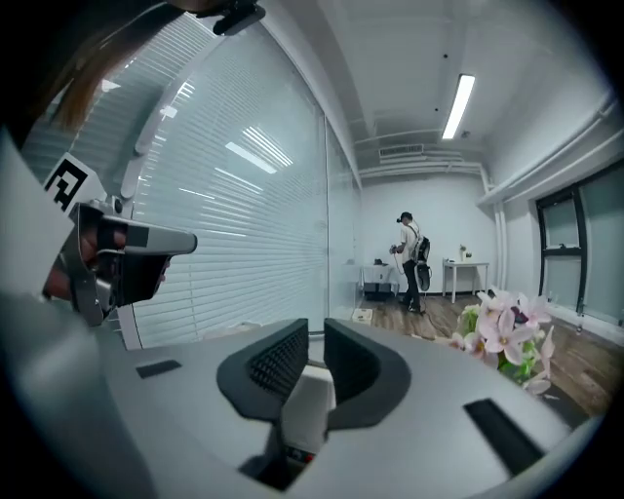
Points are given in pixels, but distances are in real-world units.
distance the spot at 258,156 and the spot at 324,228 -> 68.3 cm
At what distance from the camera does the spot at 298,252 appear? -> 78.9 cm
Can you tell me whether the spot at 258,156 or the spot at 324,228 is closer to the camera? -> the spot at 258,156
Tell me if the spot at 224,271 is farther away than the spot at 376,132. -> no
